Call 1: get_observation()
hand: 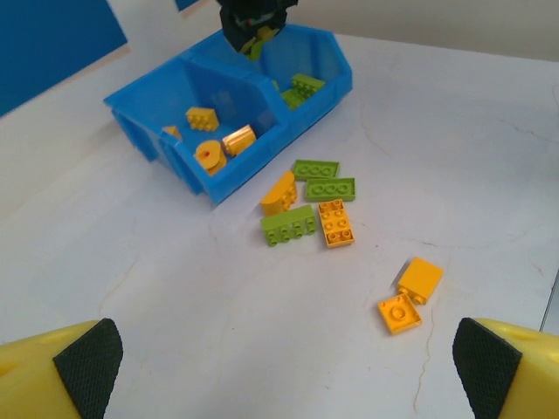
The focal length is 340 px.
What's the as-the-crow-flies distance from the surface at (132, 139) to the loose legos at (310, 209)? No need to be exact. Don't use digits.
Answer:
twelve inches
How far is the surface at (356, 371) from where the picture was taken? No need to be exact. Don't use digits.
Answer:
twelve inches
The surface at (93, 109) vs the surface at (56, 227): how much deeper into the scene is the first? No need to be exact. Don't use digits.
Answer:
four inches
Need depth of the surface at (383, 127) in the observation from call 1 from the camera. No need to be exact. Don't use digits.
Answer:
twenty-one inches
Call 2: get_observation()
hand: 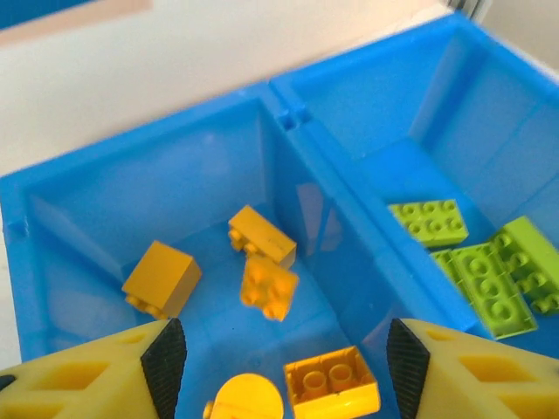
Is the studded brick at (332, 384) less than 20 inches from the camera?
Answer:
yes
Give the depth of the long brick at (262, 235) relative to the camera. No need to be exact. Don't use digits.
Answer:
nine inches
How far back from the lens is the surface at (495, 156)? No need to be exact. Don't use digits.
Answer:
ten inches
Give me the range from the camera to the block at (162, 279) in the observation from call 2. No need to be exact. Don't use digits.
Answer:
nine inches
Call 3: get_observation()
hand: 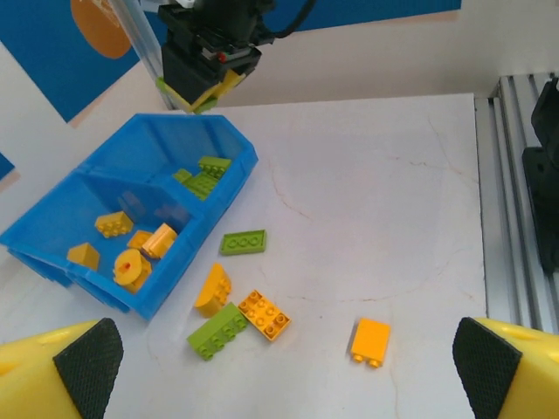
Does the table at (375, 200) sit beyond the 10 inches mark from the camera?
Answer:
yes
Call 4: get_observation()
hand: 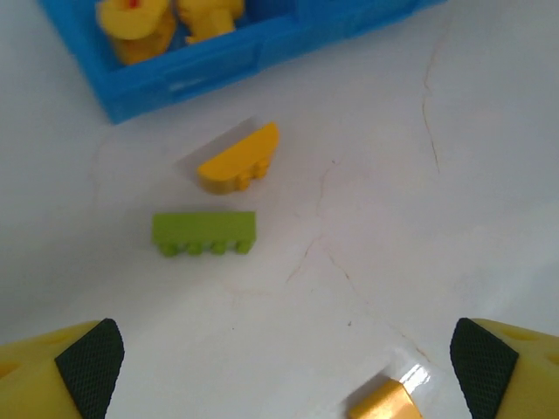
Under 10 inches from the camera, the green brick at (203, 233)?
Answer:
yes
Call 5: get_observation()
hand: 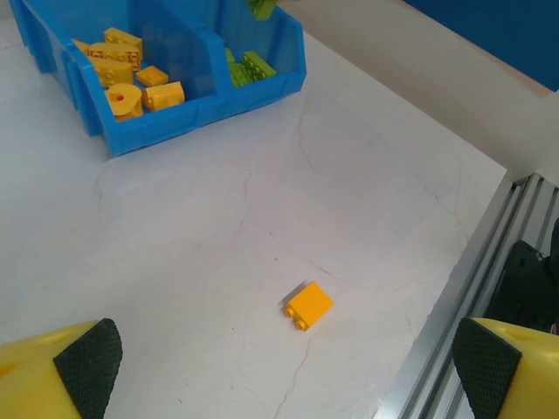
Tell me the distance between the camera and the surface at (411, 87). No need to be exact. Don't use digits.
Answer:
twenty-seven inches
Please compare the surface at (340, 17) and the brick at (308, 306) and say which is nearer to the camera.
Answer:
the brick at (308, 306)
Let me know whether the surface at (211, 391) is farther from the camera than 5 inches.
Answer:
yes
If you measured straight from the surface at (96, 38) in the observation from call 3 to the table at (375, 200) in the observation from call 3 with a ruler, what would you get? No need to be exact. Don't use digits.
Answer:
twenty-five inches
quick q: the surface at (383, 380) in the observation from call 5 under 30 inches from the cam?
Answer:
yes
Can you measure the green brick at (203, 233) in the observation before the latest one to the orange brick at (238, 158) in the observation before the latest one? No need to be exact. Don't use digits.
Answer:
two inches
